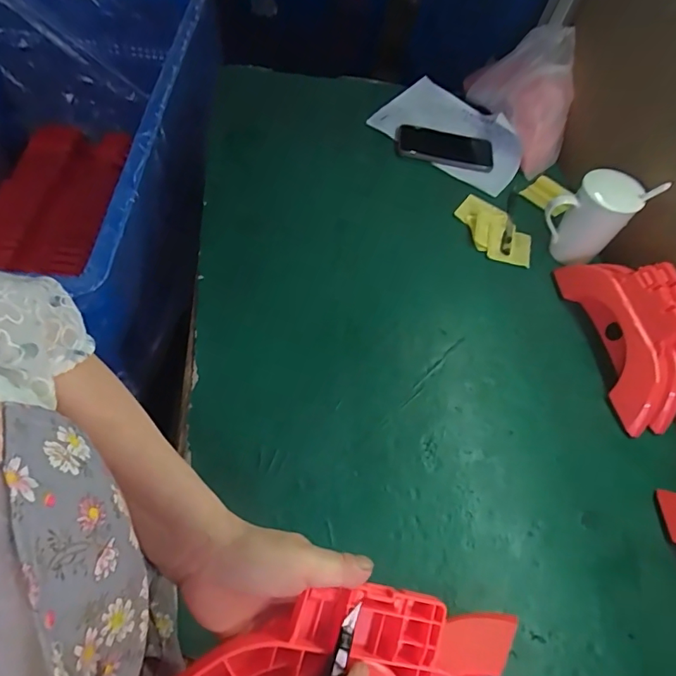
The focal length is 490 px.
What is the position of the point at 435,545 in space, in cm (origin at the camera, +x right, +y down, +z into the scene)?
(9.8, 20.9, 49.2)

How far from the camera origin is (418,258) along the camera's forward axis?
69.8 cm

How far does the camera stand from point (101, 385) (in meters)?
0.319

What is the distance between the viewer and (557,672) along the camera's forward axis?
1.465 feet

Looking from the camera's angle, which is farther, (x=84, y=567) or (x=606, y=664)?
(x=606, y=664)

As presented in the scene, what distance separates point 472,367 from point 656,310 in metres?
0.213

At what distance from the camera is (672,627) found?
1.543ft

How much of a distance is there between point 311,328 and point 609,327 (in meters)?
0.371

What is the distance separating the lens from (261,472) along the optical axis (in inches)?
20.32

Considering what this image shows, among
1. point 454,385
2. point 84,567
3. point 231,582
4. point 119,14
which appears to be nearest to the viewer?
point 84,567

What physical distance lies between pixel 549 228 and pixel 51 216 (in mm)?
1056

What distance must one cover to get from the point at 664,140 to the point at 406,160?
1.226 ft

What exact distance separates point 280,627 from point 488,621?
24.0 centimetres

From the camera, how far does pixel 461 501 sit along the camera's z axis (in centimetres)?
51.9

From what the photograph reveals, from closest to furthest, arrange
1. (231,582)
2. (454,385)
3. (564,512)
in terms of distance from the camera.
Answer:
(231,582) < (564,512) < (454,385)

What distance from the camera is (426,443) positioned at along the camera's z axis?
54.9 cm

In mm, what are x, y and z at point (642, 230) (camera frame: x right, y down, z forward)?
(383, -135, 615)

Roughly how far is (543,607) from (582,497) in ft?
0.411

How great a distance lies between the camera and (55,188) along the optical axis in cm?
114.1

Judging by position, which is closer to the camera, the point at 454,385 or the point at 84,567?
the point at 84,567

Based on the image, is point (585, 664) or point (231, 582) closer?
point (231, 582)

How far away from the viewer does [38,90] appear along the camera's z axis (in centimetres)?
116.4

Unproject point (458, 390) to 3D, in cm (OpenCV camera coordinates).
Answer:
(14.3, 6.3, 58.2)
